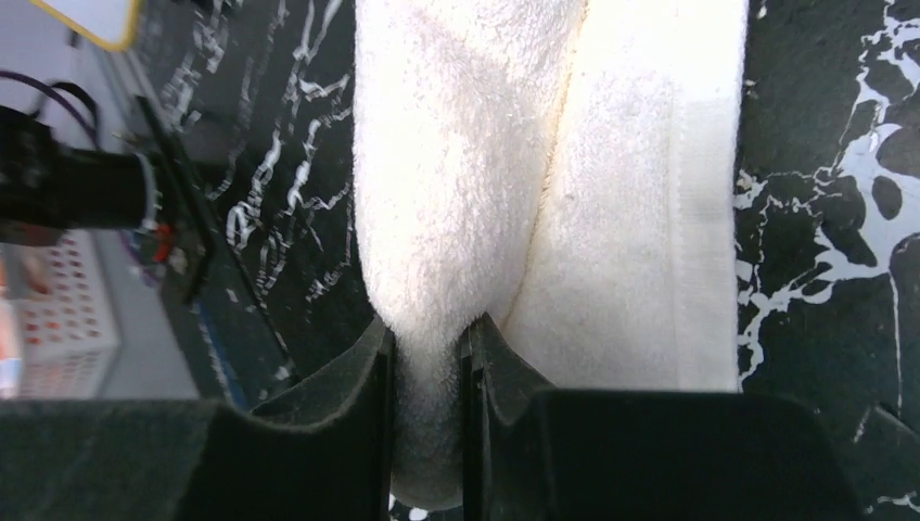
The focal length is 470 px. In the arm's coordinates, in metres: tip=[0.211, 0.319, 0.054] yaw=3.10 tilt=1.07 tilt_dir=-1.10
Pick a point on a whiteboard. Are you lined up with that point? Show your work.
Whiteboard: at (113, 35)
Where the gripper would land if it went straight down: (506, 309)
Offset right in the image ≈ -0.321 m
Offset up in the image ≈ 0.190 m
Image right, in the arm's axes = (cos(yaw), sin(yaw)) = (cos(3.10), sin(3.10)) = (-0.999, 0.042)
Image up, in the arm's axes = (-sin(yaw), cos(yaw)) = (-0.042, -0.999)
Move = offset right × image right + offset up × image up = -0.321 × (-0.999, 0.042) + 0.190 × (-0.042, -0.999) = (0.313, -0.203) m
Target = tip + move = (0.211, 0.319) + (0.313, -0.203) = (0.524, 0.116) m
Length of the move = √(0.313² + (-0.203)²) = 0.373 m
Lined up (within 0.02 m)? 0.373 ≥ 0.02, so no
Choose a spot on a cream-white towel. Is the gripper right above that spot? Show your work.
Cream-white towel: at (547, 109)
Where the gripper would land if it went straight down: (506, 309)
Offset right in the image ≈ 0.027 m
Offset up in the image ≈ 0.066 m
Image right, in the arm's axes = (cos(yaw), sin(yaw)) = (cos(3.10), sin(3.10)) = (-0.999, 0.042)
Image up, in the arm's axes = (-sin(yaw), cos(yaw)) = (-0.042, -0.999)
Move = offset right × image right + offset up × image up = 0.027 × (-0.999, 0.042) + 0.066 × (-0.042, -0.999) = (-0.030, -0.065) m
Target = tip + move = (0.211, 0.319) + (-0.030, -0.065) = (0.181, 0.254) m
Length of the move = √((-0.030)² + (-0.065)²) = 0.072 m
Lined up (within 0.02 m)? 0.072 ≥ 0.02, so no
